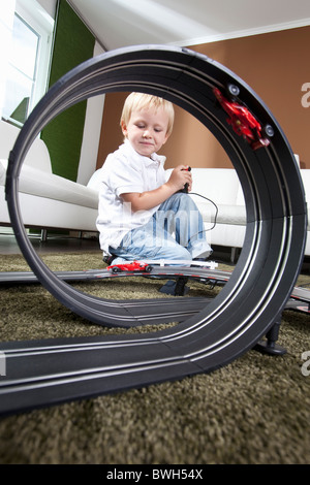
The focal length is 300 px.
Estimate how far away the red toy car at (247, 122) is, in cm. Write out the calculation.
Opposite edges: (213, 89), (273, 135)
Physical size ≈ 11.9 cm
Apparent size = √((273 − 213)² + (135 − 89)²) = 76 px
Depth = focal length × physical size ÷ apparent size = 300 × 11.9 ÷ 76 = 47.0 cm
